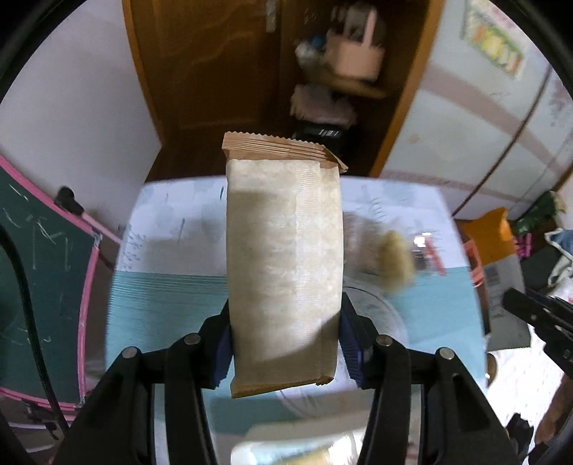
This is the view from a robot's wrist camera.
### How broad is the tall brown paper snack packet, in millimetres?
51 millimetres

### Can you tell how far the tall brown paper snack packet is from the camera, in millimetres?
91 millimetres

